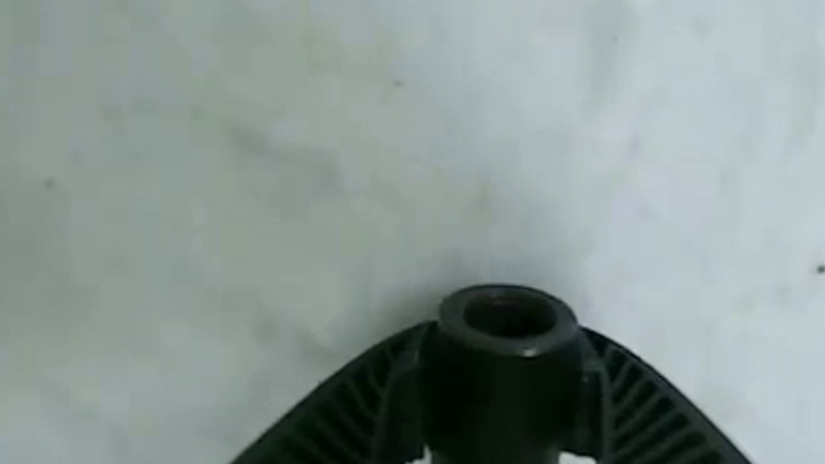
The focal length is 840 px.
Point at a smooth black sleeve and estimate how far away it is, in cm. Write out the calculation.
Position in the image: (493, 461)
Opposite edges: (425, 423), (572, 423)
Span in the image = 572 - 425 = 147 px
Real span ~ 2.1 cm
Distance = focal length * real span / span in the image = 840 * 2.1 / 147 = 12.0 cm
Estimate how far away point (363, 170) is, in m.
0.123
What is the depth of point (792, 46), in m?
0.124
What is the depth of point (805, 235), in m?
0.132
